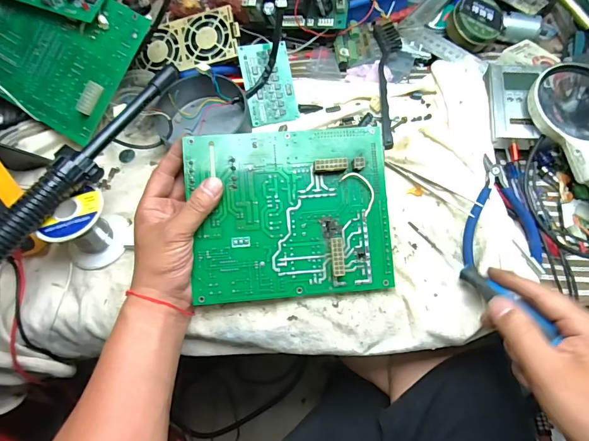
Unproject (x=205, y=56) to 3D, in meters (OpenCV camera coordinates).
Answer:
(-0.108, -0.200, 0.447)

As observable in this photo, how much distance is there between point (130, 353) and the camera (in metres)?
0.300

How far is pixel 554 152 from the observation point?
41.9 cm

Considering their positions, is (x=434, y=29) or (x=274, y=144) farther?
(x=434, y=29)

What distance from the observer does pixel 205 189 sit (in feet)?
1.090

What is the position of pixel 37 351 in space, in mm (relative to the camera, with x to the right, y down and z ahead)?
(-274, 140, 393)

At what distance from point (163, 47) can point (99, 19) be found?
0.074 meters

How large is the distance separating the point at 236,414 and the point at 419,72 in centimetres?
85.2

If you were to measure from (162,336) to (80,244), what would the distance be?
14.3 cm

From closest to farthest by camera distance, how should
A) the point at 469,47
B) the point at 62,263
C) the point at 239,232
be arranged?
the point at 239,232
the point at 62,263
the point at 469,47

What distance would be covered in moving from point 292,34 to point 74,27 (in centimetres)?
26.1

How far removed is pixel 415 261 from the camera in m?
0.369

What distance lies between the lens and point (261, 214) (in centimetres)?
35.0

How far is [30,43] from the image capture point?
42.3 centimetres

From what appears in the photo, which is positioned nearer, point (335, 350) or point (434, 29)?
point (335, 350)

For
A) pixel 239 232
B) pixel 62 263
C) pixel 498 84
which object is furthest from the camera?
pixel 498 84

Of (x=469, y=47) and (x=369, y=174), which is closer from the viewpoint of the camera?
(x=369, y=174)

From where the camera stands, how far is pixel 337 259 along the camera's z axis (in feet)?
1.123

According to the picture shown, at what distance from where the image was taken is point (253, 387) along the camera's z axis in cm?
92.8

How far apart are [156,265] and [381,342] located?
22.7 cm

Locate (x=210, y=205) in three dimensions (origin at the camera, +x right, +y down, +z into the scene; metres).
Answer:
(-0.076, -0.014, 0.331)

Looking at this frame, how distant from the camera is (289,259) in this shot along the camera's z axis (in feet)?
1.146

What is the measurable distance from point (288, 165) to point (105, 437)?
0.858 ft
